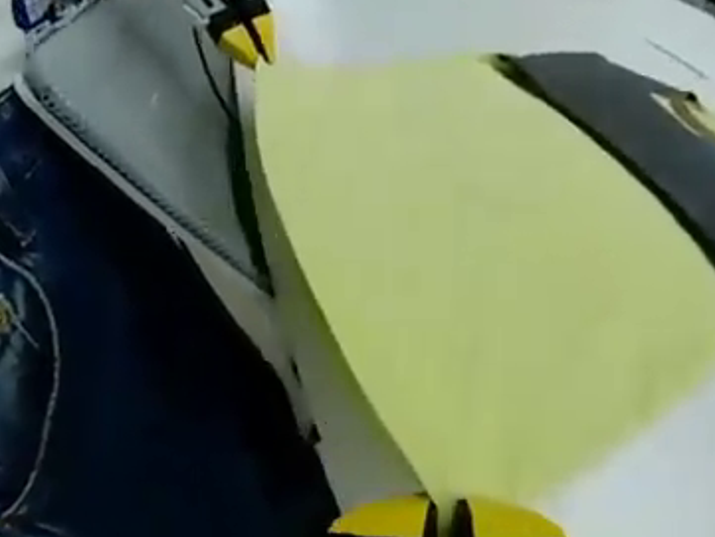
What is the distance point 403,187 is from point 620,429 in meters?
0.166

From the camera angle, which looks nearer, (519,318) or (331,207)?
(519,318)

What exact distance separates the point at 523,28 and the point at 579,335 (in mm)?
473

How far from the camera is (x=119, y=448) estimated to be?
0.152 metres

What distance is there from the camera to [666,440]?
0.126 meters

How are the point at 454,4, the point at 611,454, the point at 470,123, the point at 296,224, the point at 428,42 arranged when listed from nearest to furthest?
the point at 611,454 < the point at 296,224 < the point at 470,123 < the point at 428,42 < the point at 454,4

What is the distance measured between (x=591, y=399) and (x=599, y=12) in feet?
2.337

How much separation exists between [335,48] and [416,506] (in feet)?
1.509

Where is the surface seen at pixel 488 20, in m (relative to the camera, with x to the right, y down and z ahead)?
(0.158, -0.339, 0.477)

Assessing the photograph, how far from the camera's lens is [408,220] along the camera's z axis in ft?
0.703

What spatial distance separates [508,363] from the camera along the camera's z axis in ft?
0.502

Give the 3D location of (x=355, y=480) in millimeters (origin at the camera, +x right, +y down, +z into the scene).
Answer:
(-3, 82, 149)

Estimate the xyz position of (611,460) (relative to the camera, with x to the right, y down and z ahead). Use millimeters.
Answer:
(94, 74, 127)

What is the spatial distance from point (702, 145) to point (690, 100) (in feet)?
0.369

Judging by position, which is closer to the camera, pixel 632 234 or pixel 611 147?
pixel 632 234

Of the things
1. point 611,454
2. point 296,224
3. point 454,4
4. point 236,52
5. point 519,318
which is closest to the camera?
point 611,454

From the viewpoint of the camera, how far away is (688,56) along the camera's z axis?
0.423 meters

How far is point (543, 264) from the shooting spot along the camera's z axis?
0.593 feet

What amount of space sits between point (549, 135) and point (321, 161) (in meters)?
0.154

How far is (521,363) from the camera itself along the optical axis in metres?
0.152

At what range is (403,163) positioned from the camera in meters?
0.246

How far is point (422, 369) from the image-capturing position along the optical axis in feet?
0.529

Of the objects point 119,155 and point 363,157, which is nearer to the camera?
point 119,155
